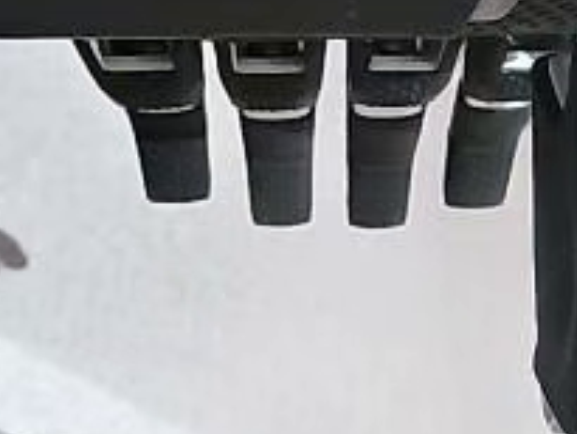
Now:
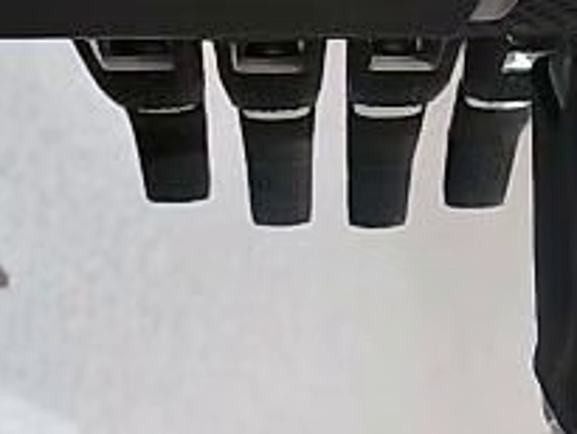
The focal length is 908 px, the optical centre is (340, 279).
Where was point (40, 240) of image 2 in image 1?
[70, 215]
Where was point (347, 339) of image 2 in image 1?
[366, 310]
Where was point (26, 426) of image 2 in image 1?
[58, 391]
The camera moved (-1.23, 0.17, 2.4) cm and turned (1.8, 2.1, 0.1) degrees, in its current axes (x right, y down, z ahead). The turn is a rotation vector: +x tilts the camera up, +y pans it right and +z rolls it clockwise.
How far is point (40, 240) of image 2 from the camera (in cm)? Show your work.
Match in image 1: (70, 215)
Lens distortion: small
Without the rotation = (70, 215) rotated by (-1.8, -2.1, -0.1) degrees = (34, 244)
Shift in x = 34 - 40 = -6 px, too small to triangulate
Estimated depth ≈ 59.6 cm
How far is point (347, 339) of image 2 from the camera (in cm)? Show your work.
Match in image 1: (366, 310)
Lens distortion: small
Without the rotation = (366, 310) rotated by (-1.8, -2.1, -0.1) degrees = (333, 339)
Shift in x = 333 - 347 = -14 px
Pixels from centre = 333 - 340 = -7 px
Depth = (focal length × move right - pixels from centre × move ahead) / shift = (908 × (-1.23) - (-7) × 2.4) / (-14) = (-1116.84 - (-16.8)) / (-14) = -1100.04 / (-14) = 78.6 cm
